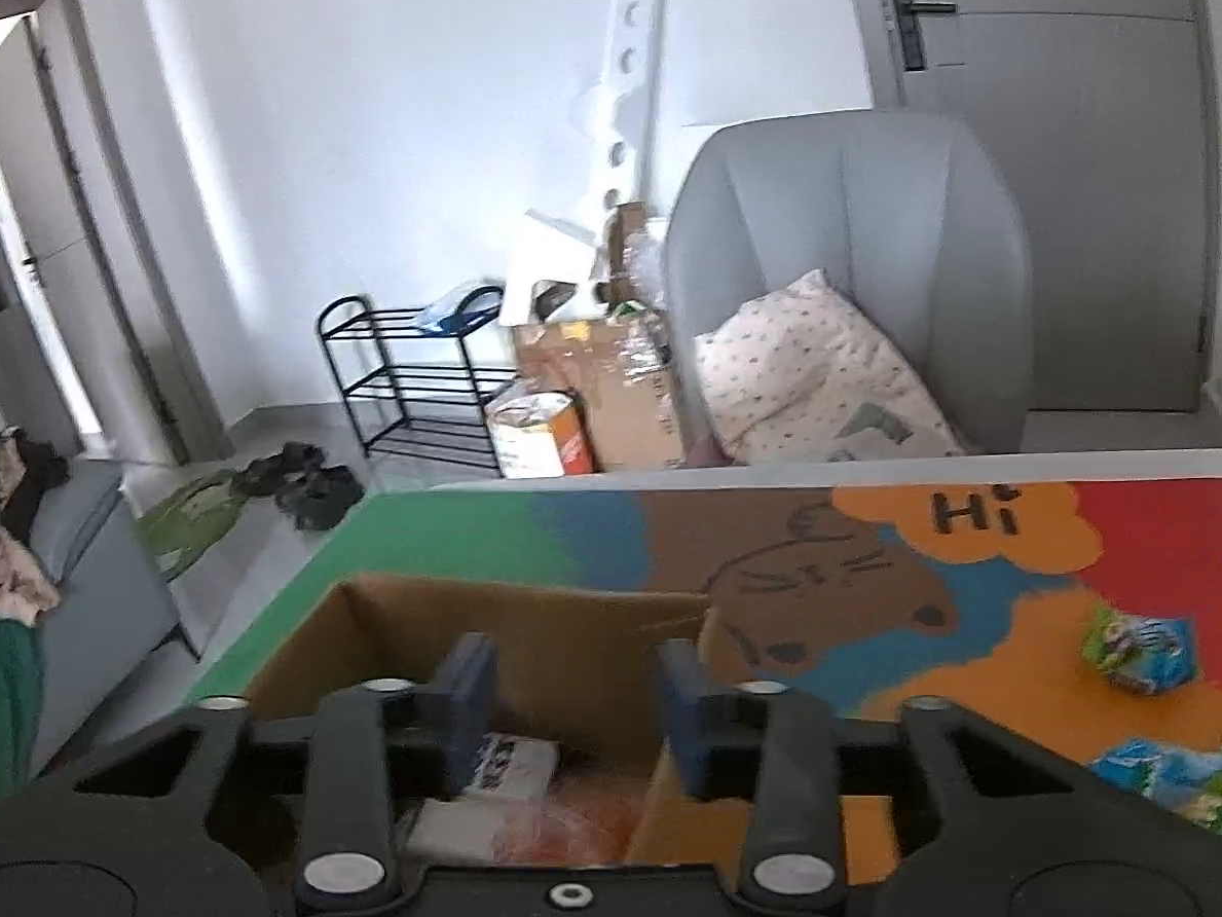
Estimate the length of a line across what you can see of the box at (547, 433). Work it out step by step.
Actual size ≈ 22.2 cm
Opposite edges: (492, 440), (583, 430)
Apparent size = √((583 - 492)² + (440 - 430)²) = 92 px
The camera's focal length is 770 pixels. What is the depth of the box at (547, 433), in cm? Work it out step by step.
Depth = focal length · actual size / apparent size = 770 · 22.2 / 92 = 185.8 cm
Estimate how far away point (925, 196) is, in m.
0.853
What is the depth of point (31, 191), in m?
2.415
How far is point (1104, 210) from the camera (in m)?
1.437
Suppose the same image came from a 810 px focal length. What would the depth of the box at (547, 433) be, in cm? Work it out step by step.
Depth = focal length · actual size / apparent size = 810 · 22.2 / 92 = 195.5 cm
